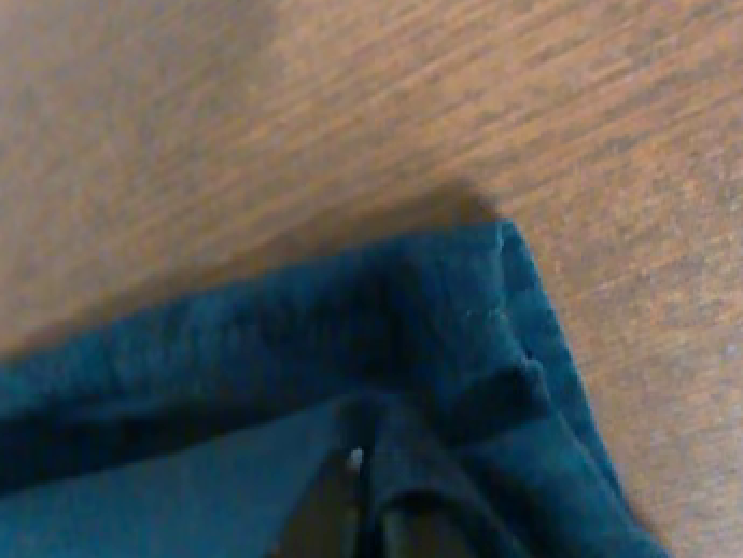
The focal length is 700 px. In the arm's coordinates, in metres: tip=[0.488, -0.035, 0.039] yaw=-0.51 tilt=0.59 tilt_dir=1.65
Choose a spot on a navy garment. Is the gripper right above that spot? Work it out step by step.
Navy garment: pixel (85, 490)
Spot straight below the gripper: (442, 423)
Gap right in the picture ≈ -0.089 m
Gap up in the picture ≈ -0.025 m
Picture right, in the arm's axes = (cos(yaw), sin(yaw)) = (cos(-0.51), sin(-0.51)) = (0.873, -0.488)
Picture up, in the arm's axes = (-sin(yaw), cos(yaw)) = (0.488, 0.873)
Move = gap right × picture right + gap up × picture up = -0.089 × (0.873, -0.488) + (-0.025) × (0.488, 0.873) = (-0.090, 0.022) m
New position = tip + move = (0.488, -0.035) + (-0.090, 0.022) = (0.398, -0.013) m
Distance to move = √((-0.090)² + 0.022²) = 0.093 m
Lined up (within 0.02 m)? 0.093 ≥ 0.02, so no
